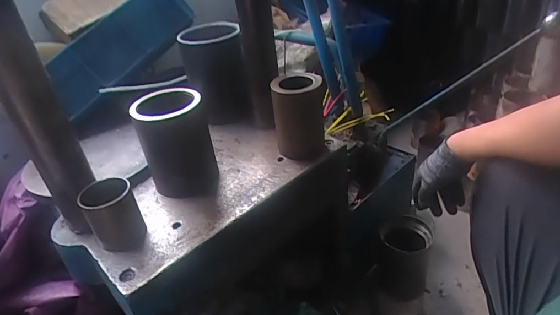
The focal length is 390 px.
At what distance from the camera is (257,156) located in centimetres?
72.6

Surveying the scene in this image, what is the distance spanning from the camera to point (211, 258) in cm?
59.7

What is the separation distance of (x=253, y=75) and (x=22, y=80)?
377mm

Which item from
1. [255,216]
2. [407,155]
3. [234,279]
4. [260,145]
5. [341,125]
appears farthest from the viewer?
[407,155]

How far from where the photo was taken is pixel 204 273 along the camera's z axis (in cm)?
60.0

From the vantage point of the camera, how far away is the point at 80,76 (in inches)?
31.65

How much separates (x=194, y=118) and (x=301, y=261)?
1.367 feet

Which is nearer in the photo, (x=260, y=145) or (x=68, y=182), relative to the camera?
(x=68, y=182)

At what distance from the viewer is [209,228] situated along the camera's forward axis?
0.581 meters

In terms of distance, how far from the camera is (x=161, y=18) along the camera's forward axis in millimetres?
922

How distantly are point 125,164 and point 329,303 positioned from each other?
54.0cm

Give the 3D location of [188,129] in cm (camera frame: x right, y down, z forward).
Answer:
(-13.9, -4.3, 58.8)

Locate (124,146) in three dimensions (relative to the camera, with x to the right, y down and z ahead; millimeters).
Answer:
(-308, -22, 769)

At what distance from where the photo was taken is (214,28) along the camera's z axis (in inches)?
30.58

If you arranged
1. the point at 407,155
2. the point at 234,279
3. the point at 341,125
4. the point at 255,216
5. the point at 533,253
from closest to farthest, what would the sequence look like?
1. the point at 533,253
2. the point at 255,216
3. the point at 234,279
4. the point at 341,125
5. the point at 407,155

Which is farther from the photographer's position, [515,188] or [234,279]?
[234,279]

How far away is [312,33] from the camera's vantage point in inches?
34.31

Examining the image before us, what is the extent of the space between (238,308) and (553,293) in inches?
22.18

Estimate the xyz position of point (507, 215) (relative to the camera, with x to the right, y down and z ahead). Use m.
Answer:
(0.321, 0.082, 0.545)

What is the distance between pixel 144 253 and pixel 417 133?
110.6cm

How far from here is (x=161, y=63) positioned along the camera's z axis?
3.314 ft

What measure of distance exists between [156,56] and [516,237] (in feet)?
2.852

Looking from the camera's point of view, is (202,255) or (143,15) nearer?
(202,255)
